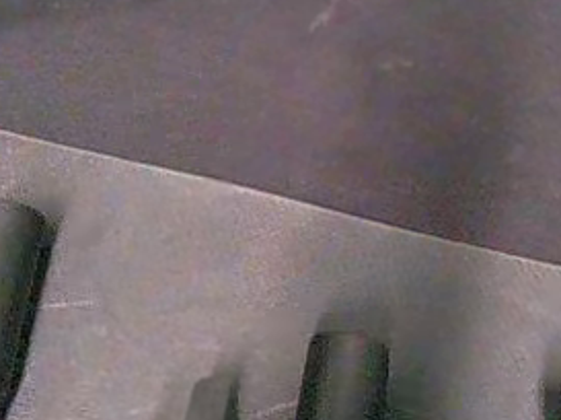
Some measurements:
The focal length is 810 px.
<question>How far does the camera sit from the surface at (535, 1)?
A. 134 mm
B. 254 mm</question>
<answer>B</answer>
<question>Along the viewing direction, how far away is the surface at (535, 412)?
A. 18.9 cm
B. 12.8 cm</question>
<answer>A</answer>
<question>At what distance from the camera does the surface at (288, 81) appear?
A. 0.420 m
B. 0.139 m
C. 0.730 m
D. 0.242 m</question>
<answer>D</answer>
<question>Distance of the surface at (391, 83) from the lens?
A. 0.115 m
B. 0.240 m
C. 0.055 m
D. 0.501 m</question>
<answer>B</answer>
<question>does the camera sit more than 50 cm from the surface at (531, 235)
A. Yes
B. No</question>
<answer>B</answer>
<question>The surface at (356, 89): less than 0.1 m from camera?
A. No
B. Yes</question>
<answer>A</answer>
